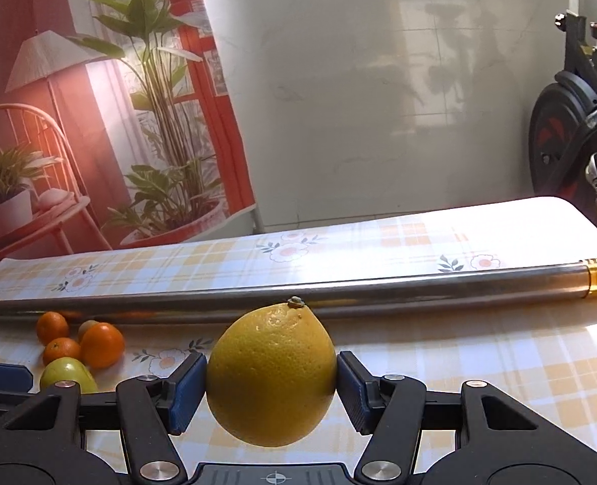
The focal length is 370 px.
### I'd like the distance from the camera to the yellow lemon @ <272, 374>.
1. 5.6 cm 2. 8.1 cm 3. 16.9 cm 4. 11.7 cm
4.

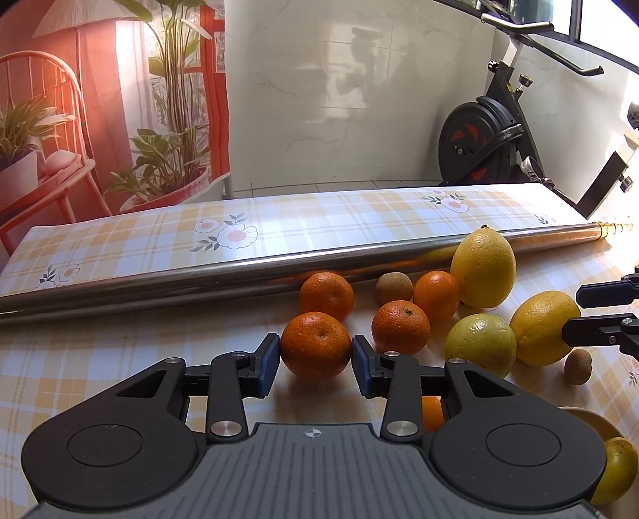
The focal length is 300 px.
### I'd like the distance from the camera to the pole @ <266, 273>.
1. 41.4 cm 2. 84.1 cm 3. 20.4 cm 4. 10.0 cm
3.

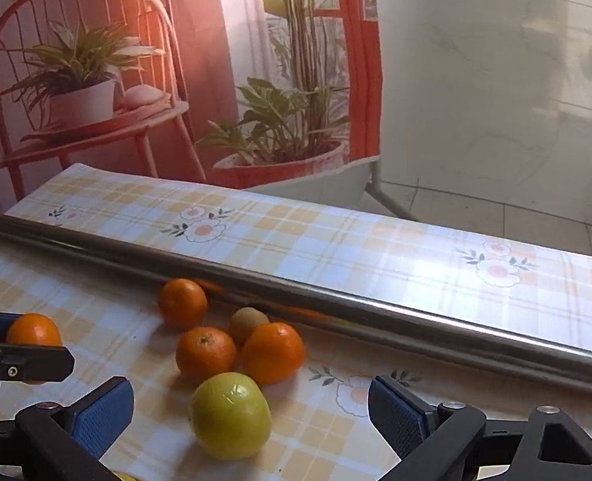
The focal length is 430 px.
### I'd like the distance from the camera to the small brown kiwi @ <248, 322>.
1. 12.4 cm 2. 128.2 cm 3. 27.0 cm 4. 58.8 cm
3.

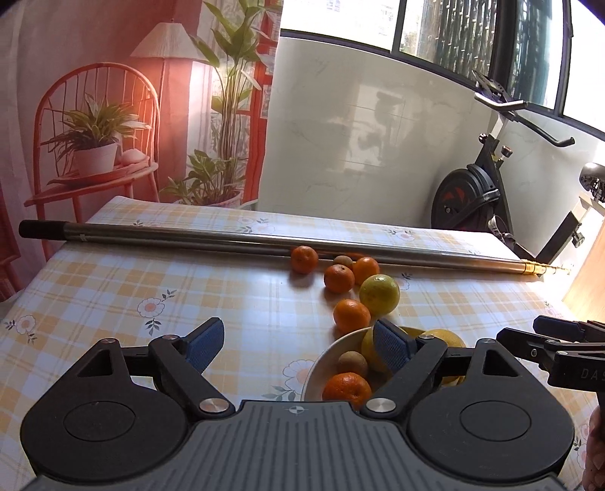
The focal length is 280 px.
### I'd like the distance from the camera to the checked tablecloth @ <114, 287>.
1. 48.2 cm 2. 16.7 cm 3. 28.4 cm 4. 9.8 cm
3.

